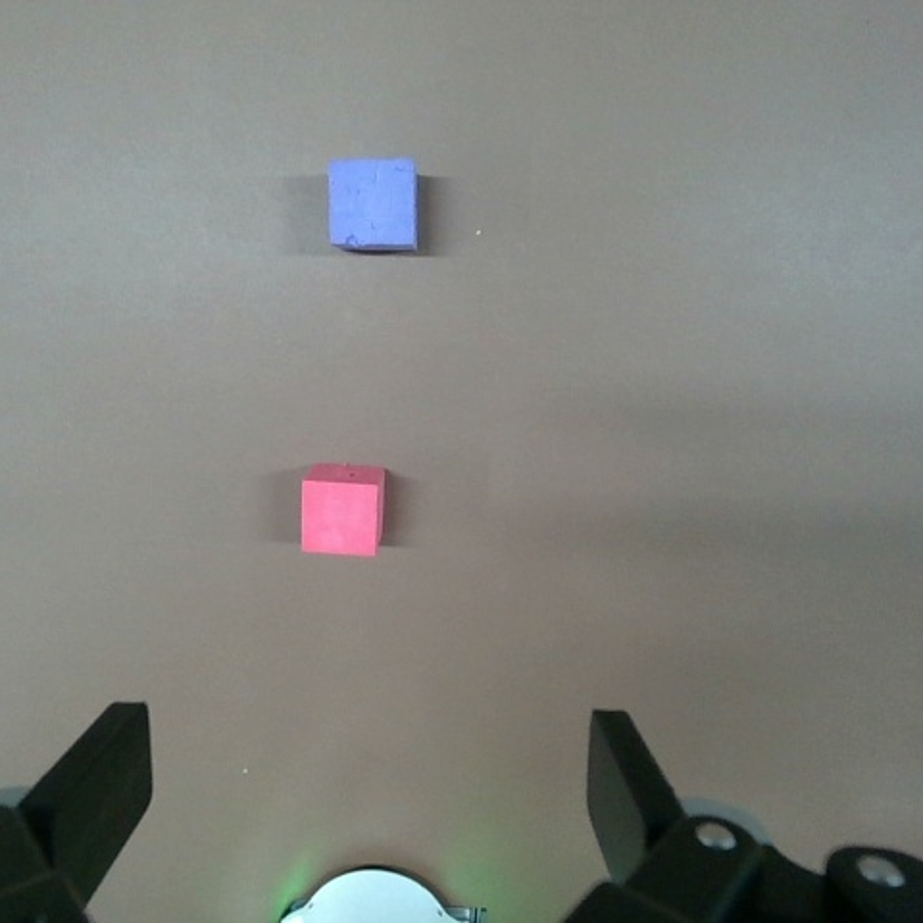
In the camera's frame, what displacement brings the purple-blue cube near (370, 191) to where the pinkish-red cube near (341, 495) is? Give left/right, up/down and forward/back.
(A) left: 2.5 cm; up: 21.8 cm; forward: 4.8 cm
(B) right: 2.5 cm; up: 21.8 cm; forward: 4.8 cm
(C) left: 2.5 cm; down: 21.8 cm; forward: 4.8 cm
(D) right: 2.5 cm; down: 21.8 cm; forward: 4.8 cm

C

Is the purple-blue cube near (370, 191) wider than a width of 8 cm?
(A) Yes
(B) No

B

